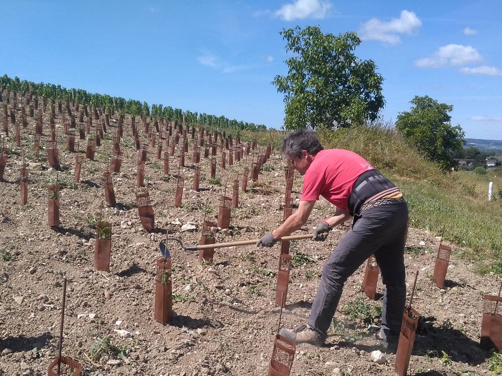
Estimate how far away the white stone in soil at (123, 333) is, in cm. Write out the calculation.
Opposite edges: (113, 329), (132, 335)
True span ≈ 12.8 cm
Apparent span = √((132 − 113)² + (335 − 329)²) = 20 px
Focal length ≈ 410 px
Depth = focal length × true span ÷ apparent span = 410 × 12.8 ÷ 20 = 262.4 cm
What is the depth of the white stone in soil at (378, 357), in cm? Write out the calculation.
Opposite edges: (370, 357), (385, 357)
True span ≈ 9.7 cm
Apparent span = 385 − 370 = 15 px
Depth = focal length × true span ÷ apparent span = 410 × 9.7 ÷ 15 = 265.1 cm
